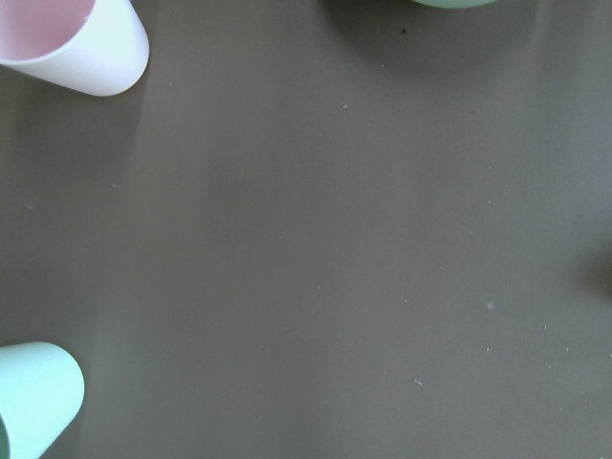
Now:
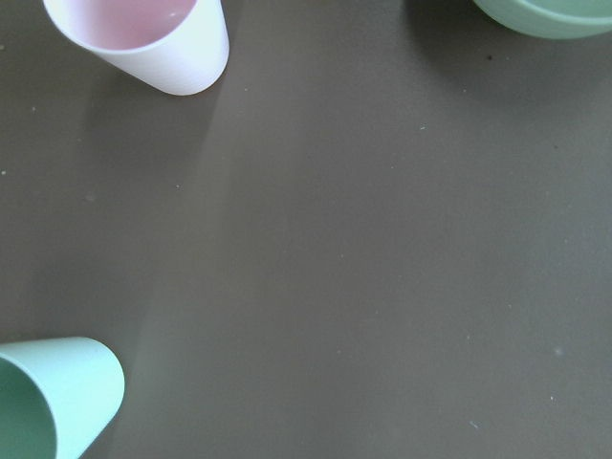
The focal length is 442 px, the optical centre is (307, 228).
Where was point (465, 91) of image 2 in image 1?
[383, 66]
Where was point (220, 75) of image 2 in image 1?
[143, 72]
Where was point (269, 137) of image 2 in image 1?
[198, 129]
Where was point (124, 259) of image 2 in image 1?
[70, 262]
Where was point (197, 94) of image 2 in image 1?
[123, 93]
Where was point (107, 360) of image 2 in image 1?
[62, 361]
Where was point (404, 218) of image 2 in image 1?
[335, 195]
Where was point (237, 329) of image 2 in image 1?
[187, 318]
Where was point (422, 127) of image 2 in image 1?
[345, 106]
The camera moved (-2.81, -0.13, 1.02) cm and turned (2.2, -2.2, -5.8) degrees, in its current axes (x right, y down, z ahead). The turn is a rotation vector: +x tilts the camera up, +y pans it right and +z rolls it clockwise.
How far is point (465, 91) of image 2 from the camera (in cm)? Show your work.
Match in image 1: (383, 66)
Lens distortion: small
Corrected for the turn = (383, 66) rotated by (-2.2, 2.2, 5.8) degrees = (415, 93)
Disparity in x = 415 - 465 = -50 px
Pixels from centre = 415 - 307 = 108 px
Depth = (focal length * move right - pixels from centre * move ahead) / disparity = (442 * (-2.81) - 108 * 1.02) / (-50) = (-1242.02 - 110.16) / (-50) = -1352.18 / (-50) = 27.0 cm
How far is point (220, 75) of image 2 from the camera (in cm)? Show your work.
Match in image 1: (143, 72)
Lens distortion: small
Corrected for the turn = (143, 72) rotated by (-2.2, 2.2, 5.8) degrees = (179, 78)
Disparity in x = 179 - 220 = -41 px
Pixels from centre = 179 - 307 = -128 px
Depth = (focal length * move right - pixels from centre * move ahead) / disparity = (442 * (-2.81) - (-128) * 1.02) / (-41) = (-1242.02 - (-130.56)) / (-41) = -1111.46 / (-41) = 27.1 cm
